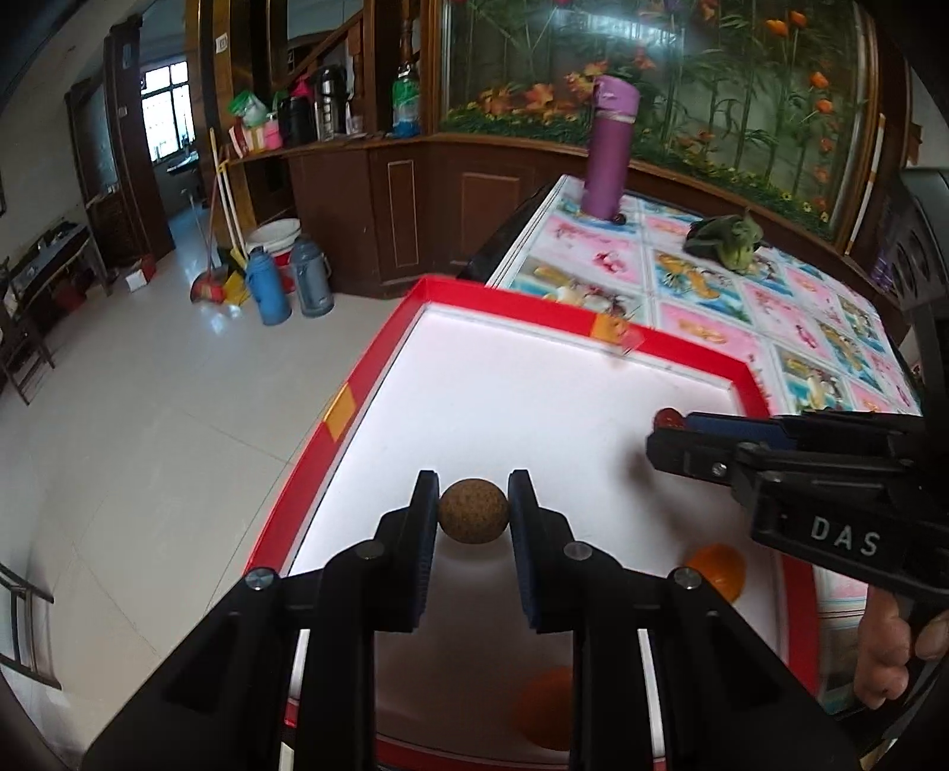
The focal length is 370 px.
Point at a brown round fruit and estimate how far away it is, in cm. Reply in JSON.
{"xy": [473, 507], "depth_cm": 10.4}
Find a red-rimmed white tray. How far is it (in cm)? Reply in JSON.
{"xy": [475, 381], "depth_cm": 21.3}
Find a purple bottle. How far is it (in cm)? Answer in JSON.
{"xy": [614, 97], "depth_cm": 32.8}
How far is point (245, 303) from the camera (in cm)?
155.8
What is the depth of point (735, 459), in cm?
9.4
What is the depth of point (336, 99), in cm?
111.7
